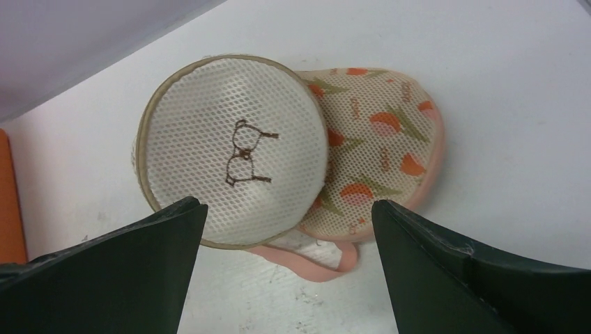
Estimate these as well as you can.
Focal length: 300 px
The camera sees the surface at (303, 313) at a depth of thirty centimetres.
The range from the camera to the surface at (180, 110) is twenty-four centimetres.
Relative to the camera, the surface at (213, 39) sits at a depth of forty-five centimetres.
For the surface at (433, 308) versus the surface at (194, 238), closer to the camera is the surface at (433, 308).
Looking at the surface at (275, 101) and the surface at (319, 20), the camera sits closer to the surface at (275, 101).
